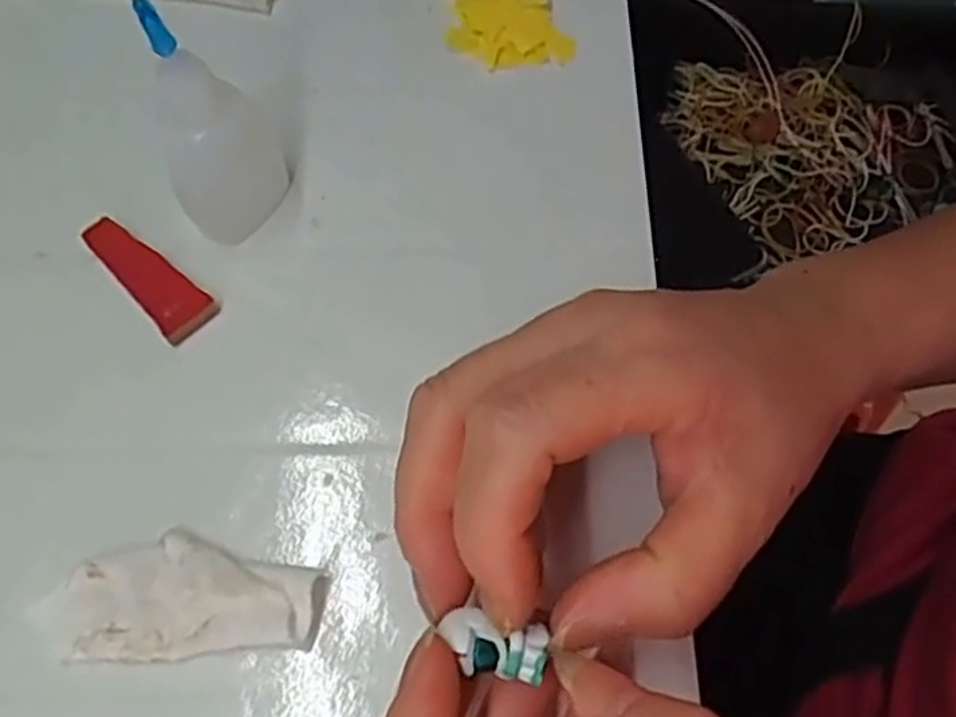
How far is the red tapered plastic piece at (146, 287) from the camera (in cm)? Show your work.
Edge pixels: (102, 217), (198, 329)
Actual size ≈ 4.7 cm
Size in pixels = √((198 - 102)² + (329 - 217)²) = 148 px
Focal length ≈ 890 px
Distance from the camera = focal length · actual size / size in pixels = 890 · 4.7 / 148 = 28.3 cm
